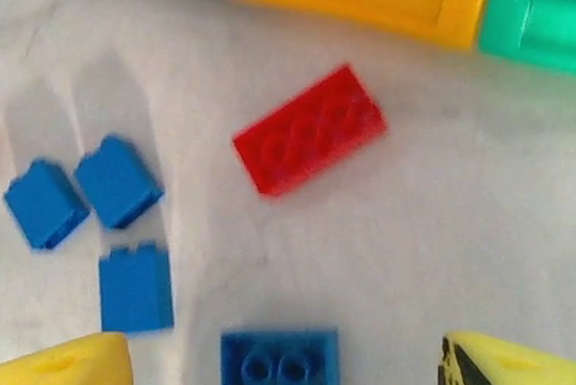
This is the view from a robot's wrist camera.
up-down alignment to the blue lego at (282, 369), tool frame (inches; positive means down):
5
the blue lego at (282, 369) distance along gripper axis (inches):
4
